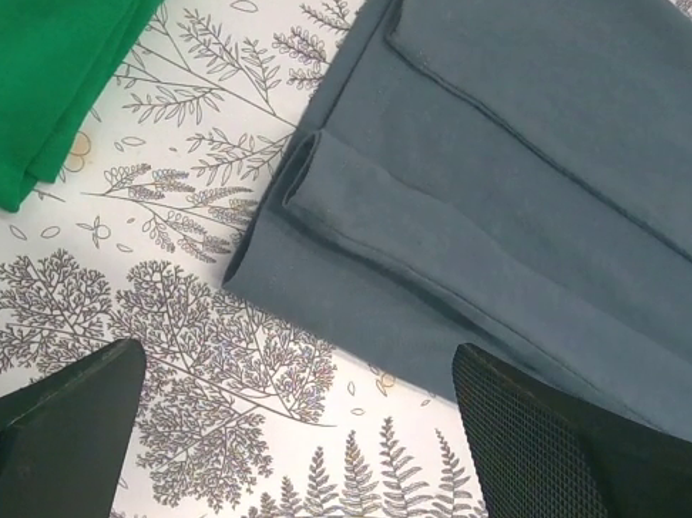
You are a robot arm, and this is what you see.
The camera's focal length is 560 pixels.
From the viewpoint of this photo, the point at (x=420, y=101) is 272 mm away.
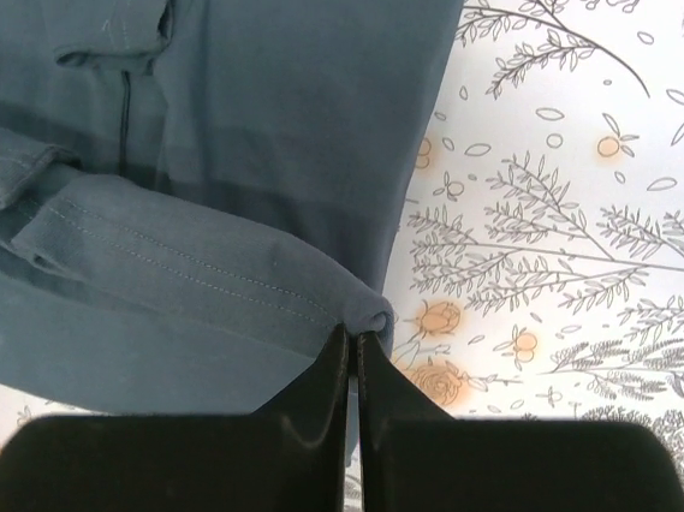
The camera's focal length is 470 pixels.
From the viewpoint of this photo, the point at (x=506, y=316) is 226 mm away.
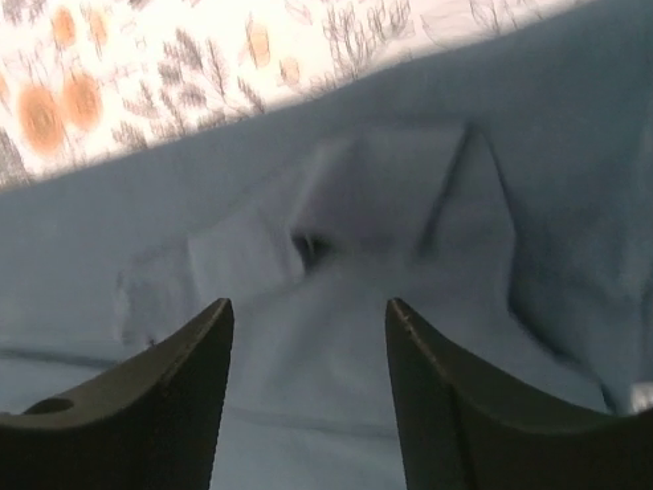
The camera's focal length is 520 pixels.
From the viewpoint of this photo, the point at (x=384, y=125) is 197 mm away.
